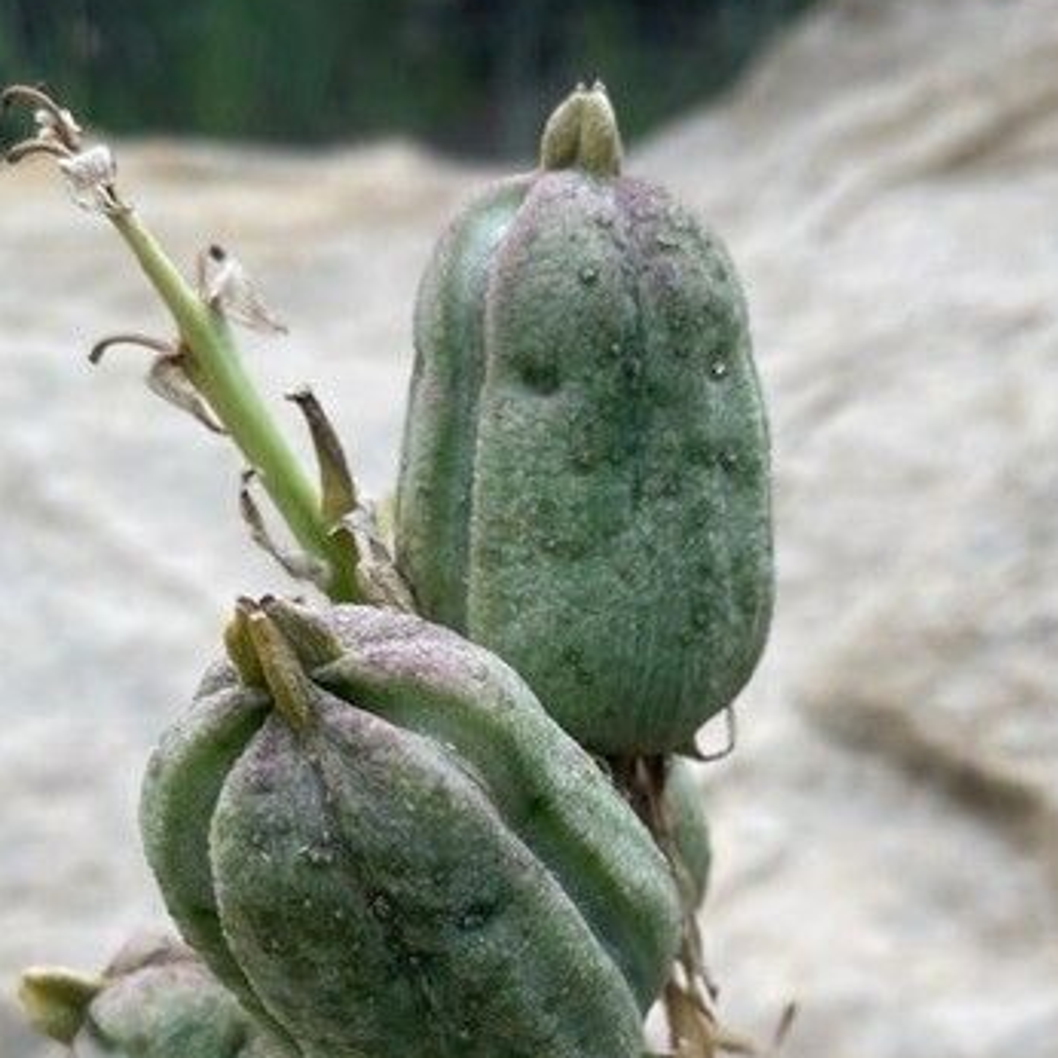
**Question:** Camera distance of the plant spike seen at (197, 334)? Tell me briefly.
**Answer:** It's about 27.2 cm away.

**Question:** I'd like the distance from the camera to the green seed pod seen at (591, 444). Tell me briefly.
**Answer:** Roughly 27.1 cm.

**Question:** Say the depth of pixel (460, 701). Tell me briefly.
**Answer:** Around 25.1 cm.

**Question:** What's the depth of pixel (420, 958) in this frame? Tell me briefly.
**Answer:** It's about 25.1 cm away.

**Question:** i need the depth for pixel (368, 671)
Tell me briefly.
**Answer:** It's roughly 25.0 cm from the lens.

**Question:** Estimate the camera's range to pixel (652, 931). Tell me briefly.
**Answer:** Around 26.6 cm.

